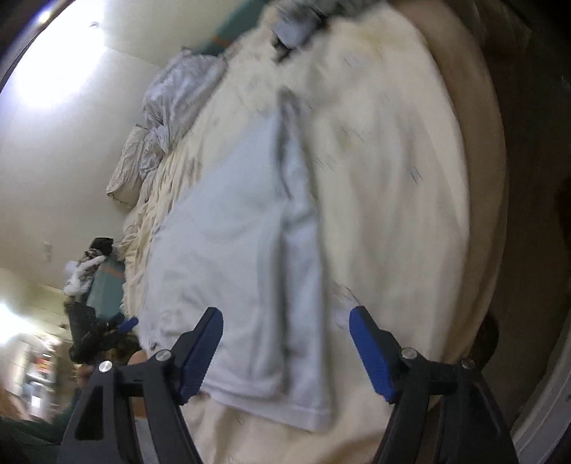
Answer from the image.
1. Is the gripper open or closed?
The gripper is open.
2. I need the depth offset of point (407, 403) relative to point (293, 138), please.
-16.1 centimetres
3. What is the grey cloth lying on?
The grey cloth is lying on a pale, patterned sheet.
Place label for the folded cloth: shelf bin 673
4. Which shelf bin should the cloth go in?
Shelf bin 673
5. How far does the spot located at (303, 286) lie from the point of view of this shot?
15.9 centimetres
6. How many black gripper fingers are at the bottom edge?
There are two black gripper fingers at the bottom edge.
